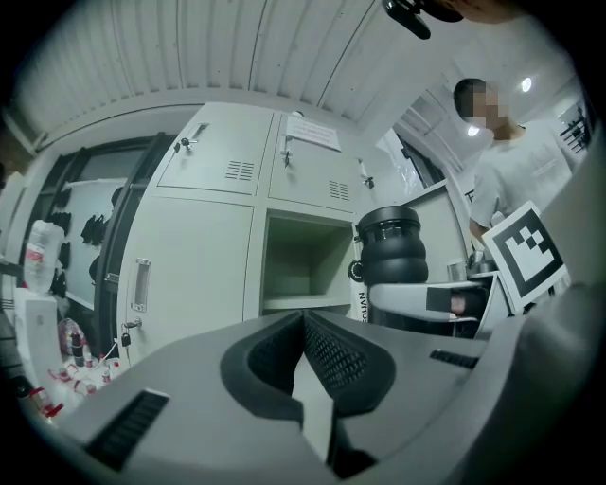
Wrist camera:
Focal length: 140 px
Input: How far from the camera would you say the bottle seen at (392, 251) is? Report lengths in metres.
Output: Around 0.151 m.
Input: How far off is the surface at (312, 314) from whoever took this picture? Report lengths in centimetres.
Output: About 10.0 cm.
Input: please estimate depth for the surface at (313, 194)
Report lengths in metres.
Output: That's 0.397 m.
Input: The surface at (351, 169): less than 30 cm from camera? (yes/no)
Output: no
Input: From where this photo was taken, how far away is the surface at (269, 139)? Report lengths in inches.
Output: I'd say 16.2 in.
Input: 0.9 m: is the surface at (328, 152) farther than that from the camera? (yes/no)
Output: no
